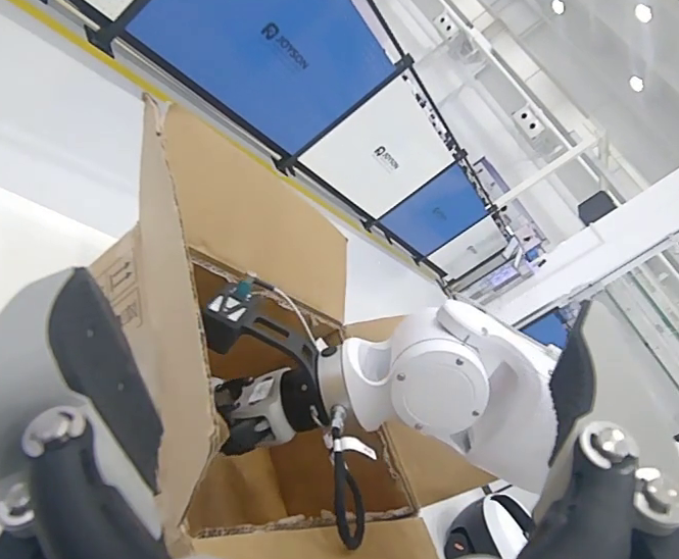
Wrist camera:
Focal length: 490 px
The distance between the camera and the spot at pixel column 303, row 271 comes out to 0.56 m.
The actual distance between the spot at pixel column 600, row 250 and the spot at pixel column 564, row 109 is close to 2.12 m.
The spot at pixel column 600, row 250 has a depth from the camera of 5.25 m.
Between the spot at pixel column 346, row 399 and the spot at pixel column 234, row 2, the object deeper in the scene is the spot at pixel column 234, row 2.
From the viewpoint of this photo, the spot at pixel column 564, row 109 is 6.23 m away.
